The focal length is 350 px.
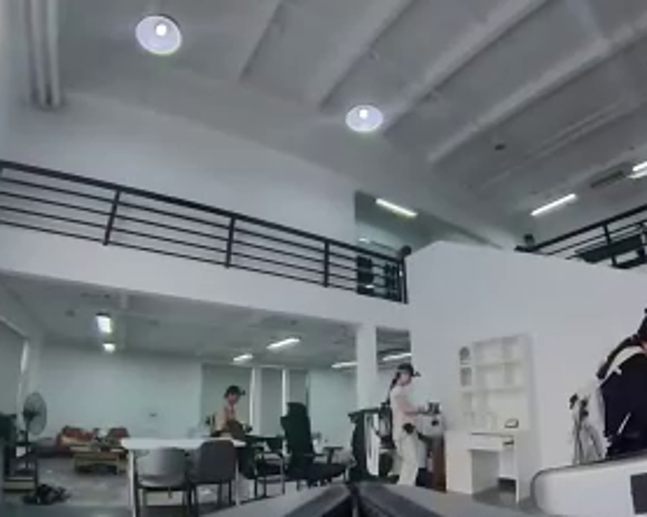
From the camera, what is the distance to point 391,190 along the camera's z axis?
20.967 feet

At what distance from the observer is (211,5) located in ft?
13.65

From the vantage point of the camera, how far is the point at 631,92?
4.64m

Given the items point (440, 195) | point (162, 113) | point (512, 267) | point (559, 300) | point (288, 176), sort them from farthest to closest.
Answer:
point (440, 195) → point (288, 176) → point (162, 113) → point (512, 267) → point (559, 300)

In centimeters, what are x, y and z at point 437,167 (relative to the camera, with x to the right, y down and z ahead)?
(236.7, -194.3, 709.9)

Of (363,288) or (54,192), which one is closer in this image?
(54,192)

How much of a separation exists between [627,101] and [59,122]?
8.76 m

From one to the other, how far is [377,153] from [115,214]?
4.54 metres

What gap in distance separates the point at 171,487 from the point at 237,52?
553.9cm

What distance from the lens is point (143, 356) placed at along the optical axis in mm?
6607

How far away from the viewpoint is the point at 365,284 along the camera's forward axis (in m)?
5.70

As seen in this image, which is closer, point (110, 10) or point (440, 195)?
point (110, 10)

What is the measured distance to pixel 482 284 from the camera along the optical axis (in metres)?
4.29

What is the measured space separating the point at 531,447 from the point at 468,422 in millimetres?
882

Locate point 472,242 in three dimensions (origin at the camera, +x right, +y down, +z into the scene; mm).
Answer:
(3413, -423, 7670)

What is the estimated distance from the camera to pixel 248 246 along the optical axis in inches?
186.49

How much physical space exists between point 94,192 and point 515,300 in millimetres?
5260

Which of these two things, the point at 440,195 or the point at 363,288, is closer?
the point at 363,288

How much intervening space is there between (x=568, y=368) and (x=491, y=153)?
15.906 feet

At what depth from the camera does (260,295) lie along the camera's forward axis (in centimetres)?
444.1

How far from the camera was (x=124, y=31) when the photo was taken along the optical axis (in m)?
4.15

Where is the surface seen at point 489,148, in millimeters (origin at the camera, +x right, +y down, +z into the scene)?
(3243, -2241, 6484)

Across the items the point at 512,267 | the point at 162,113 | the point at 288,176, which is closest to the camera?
the point at 512,267
